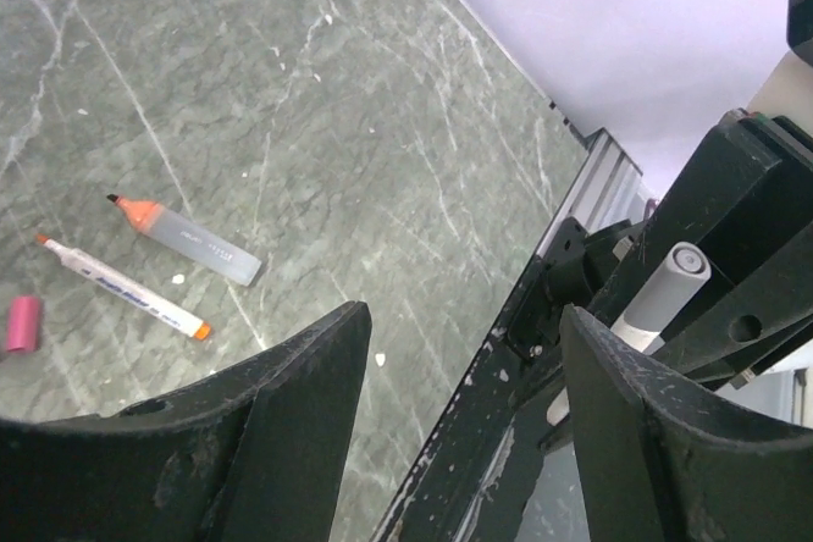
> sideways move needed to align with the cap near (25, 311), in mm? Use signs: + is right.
-256
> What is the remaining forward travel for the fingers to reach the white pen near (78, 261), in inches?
4.5
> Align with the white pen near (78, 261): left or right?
left
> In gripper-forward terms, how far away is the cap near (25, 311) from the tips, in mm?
78
